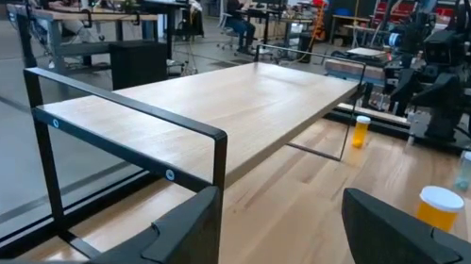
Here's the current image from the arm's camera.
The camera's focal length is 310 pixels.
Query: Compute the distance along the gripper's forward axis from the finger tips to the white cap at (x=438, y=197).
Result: About 221mm.
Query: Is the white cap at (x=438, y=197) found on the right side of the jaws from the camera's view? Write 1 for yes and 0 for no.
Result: 1
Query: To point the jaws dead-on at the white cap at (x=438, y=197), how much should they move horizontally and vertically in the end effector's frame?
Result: 200mm right; 120mm down.
